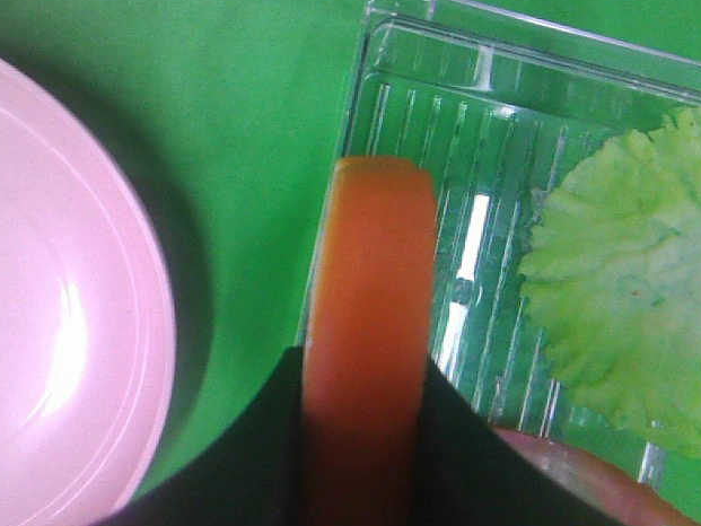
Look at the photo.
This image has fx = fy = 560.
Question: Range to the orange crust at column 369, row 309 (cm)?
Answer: 8.8 centimetres.

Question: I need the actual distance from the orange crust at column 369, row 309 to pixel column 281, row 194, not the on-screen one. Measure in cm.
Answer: 13.9 centimetres.

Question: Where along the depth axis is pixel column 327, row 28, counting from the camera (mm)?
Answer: 215 millimetres.

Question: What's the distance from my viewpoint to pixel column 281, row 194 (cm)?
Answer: 22.0 centimetres.

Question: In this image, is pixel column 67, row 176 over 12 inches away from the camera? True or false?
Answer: False.

